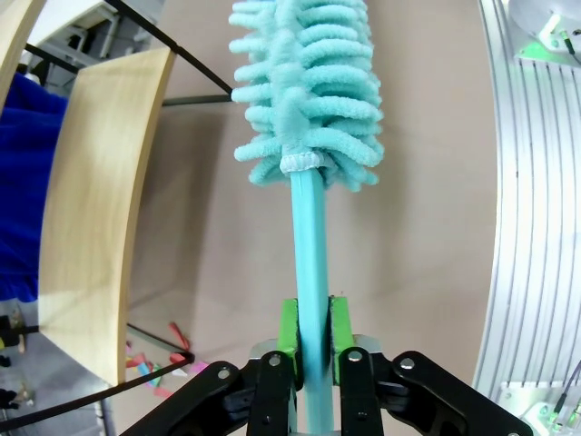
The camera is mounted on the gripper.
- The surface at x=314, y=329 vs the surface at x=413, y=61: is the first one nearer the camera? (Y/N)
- Y
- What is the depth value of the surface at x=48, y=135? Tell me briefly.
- The depth of the surface at x=48, y=135 is 0.533 m.
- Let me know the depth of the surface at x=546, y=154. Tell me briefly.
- The camera depth at the surface at x=546, y=154 is 0.440 m.
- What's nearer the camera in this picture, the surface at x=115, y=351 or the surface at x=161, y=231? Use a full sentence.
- Of the two, the surface at x=115, y=351 and the surface at x=161, y=231, the one nearest the camera is the surface at x=115, y=351.
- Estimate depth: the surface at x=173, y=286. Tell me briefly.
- The depth of the surface at x=173, y=286 is 0.484 m.
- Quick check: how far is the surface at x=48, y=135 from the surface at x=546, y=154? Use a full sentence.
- The vector from the surface at x=48, y=135 to the surface at x=546, y=154 has a length of 0.948 m.
